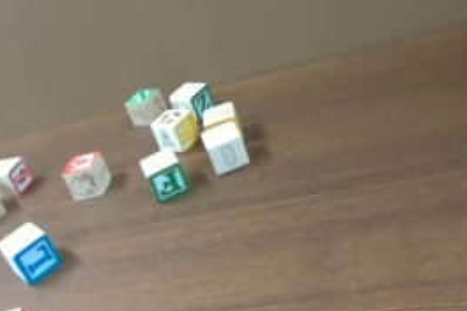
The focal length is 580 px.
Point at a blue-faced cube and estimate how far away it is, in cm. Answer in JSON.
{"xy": [29, 250], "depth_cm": 42.8}
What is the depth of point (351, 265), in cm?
34.6
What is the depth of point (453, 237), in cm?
33.9
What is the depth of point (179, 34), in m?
0.63
